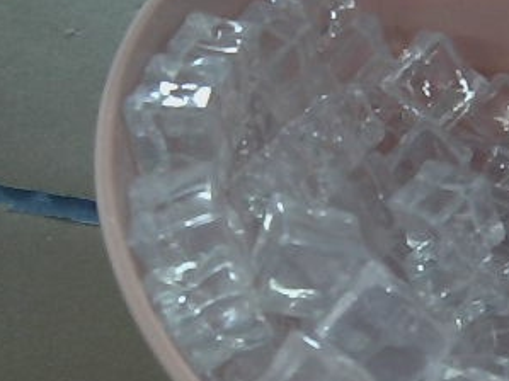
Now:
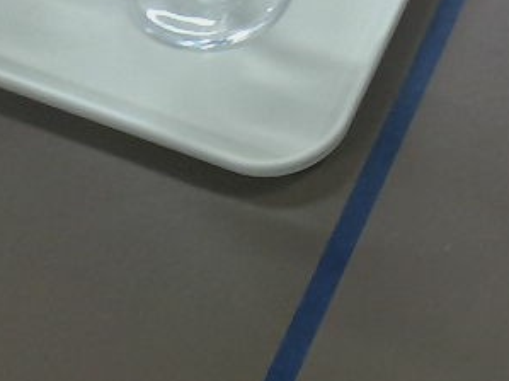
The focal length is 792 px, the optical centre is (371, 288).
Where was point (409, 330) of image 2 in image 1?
out of view
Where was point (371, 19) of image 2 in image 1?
out of view
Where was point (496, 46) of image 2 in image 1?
out of view
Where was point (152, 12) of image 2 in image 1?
out of view
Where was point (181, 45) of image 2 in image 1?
out of view
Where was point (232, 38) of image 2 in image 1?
out of view
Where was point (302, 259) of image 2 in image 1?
out of view
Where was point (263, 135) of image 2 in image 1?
out of view
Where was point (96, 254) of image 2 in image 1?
out of view
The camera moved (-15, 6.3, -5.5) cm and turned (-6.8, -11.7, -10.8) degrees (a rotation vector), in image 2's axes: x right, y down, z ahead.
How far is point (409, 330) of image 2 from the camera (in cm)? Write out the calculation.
In image 1: out of view, so can't triangulate
Depth by eye ≈ 28.0 cm
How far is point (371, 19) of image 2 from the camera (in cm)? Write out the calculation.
In image 1: out of view, so can't triangulate
Depth by eye ≈ 32.4 cm
